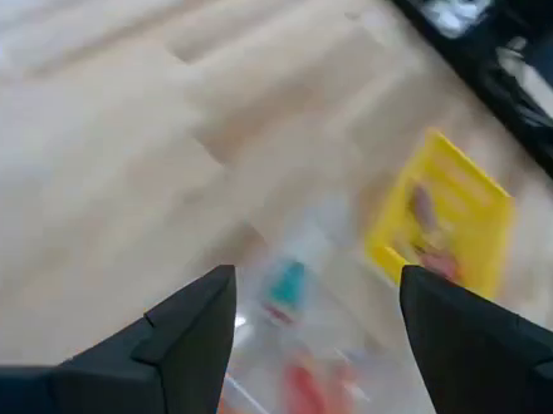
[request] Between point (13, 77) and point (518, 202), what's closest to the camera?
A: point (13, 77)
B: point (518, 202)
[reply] A: point (13, 77)
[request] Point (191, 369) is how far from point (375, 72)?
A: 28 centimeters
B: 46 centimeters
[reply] B: 46 centimeters
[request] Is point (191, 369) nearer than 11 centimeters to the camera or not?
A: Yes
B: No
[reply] A: Yes
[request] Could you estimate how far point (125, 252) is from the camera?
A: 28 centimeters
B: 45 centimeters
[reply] A: 28 centimeters
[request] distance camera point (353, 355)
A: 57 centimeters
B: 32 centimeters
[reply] B: 32 centimeters
